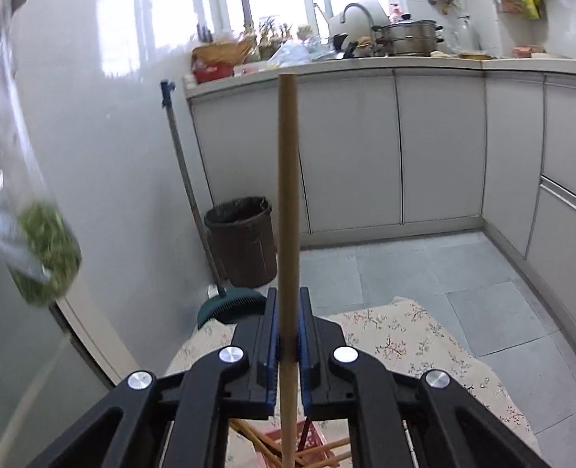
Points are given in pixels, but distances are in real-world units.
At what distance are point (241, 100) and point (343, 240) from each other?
727 millimetres

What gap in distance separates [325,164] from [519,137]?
0.765 metres

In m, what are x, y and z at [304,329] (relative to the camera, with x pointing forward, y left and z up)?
(0.092, -0.005, -0.031)

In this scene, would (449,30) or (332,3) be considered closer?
(449,30)

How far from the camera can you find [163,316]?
788 mm

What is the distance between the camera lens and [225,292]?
97.7 cm

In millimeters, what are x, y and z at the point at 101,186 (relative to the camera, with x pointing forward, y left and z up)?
(582, 436, 108)

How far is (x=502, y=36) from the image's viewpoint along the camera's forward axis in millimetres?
912

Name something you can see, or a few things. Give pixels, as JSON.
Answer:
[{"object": "wooden chopstick", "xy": [287, 196]}]

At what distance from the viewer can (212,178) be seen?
1.197 meters

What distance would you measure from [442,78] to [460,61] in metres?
0.115

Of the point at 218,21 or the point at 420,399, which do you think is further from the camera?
the point at 218,21

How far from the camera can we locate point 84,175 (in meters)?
0.524

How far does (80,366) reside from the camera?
35.4cm

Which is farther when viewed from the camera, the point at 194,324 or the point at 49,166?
the point at 194,324

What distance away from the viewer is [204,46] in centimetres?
98.6

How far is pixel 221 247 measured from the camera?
3.440 feet
